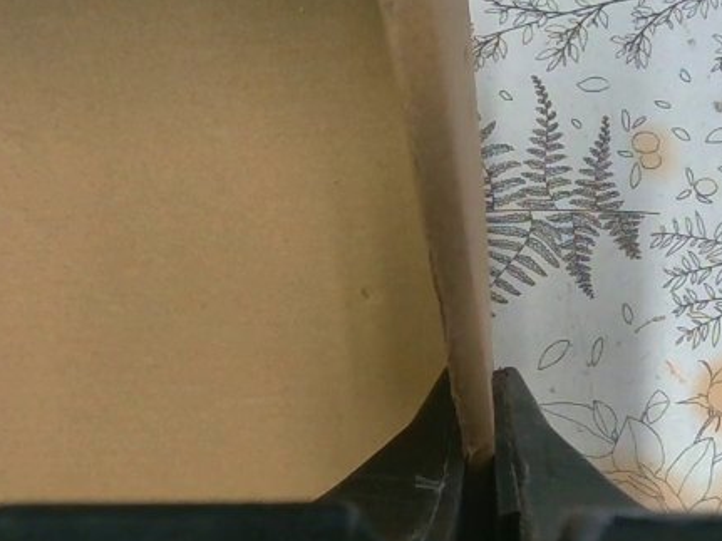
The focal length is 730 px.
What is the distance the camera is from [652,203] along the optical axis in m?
0.221

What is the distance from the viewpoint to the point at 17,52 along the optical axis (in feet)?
0.480

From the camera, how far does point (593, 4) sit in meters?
0.243

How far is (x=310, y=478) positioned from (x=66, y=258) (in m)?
0.074

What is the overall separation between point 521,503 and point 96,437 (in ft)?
0.432

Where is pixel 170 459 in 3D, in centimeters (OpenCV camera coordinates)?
(-4.5, 4.6, 18.3)

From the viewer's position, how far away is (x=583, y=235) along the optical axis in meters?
0.224

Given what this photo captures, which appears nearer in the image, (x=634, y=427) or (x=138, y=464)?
(x=138, y=464)

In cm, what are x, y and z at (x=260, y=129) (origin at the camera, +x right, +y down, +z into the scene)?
(-1.8, -2.7, 14.4)

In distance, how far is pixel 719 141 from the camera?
22.1 cm

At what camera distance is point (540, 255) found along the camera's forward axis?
0.742 ft

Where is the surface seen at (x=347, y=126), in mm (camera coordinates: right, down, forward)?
(-2, -27, 140)

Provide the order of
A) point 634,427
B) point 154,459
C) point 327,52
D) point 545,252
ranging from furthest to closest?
point 545,252 → point 634,427 → point 154,459 → point 327,52

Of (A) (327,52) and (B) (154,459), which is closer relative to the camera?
(A) (327,52)

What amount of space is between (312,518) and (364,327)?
124mm

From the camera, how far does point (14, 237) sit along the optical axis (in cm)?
16.4

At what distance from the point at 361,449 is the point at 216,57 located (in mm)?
92

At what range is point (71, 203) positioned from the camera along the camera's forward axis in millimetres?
158

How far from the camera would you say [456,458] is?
0.095 m

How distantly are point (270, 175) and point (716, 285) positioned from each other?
14.3 centimetres

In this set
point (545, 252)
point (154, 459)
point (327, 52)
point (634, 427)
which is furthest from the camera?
point (545, 252)

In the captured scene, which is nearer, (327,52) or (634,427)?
(327,52)

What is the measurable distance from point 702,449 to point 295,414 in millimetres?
120
